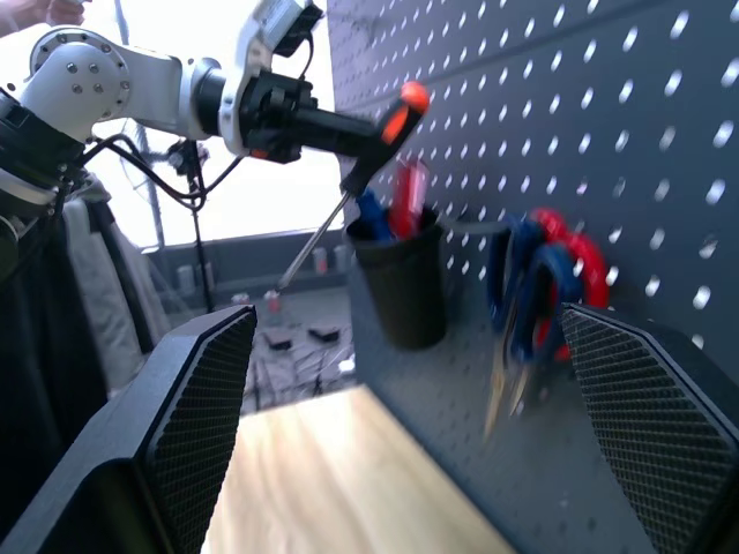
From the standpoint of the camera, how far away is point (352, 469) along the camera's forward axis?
49.8 cm

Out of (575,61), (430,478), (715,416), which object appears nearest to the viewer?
(715,416)

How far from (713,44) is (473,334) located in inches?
9.80

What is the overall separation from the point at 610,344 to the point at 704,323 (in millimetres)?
151

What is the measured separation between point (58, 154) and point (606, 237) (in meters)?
0.351

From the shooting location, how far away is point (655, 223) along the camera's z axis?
211 mm

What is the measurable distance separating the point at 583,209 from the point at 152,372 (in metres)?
0.242

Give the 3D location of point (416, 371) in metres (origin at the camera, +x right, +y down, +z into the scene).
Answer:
(0.059, 0.107, 0.515)

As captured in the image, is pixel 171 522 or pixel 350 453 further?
pixel 350 453

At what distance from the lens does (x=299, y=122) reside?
11.62 inches

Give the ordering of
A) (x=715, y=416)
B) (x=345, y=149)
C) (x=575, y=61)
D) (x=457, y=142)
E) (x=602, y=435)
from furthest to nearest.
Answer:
(x=457, y=142) > (x=345, y=149) > (x=575, y=61) > (x=602, y=435) > (x=715, y=416)

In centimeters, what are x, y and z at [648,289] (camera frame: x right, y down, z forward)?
(14.0, 0.6, 22.1)

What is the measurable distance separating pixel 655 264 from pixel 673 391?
175 mm

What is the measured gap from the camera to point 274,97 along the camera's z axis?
0.945ft

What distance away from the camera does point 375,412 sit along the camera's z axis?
60.7cm

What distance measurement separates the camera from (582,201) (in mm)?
250

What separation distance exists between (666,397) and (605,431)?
22 millimetres

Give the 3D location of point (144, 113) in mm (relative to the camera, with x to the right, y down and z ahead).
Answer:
(-151, -112, 311)

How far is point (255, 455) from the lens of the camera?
1.750 ft

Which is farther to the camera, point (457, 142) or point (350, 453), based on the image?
point (350, 453)

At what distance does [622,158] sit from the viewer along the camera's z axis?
8.75 inches

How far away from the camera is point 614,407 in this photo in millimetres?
85

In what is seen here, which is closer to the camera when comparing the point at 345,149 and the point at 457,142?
the point at 345,149
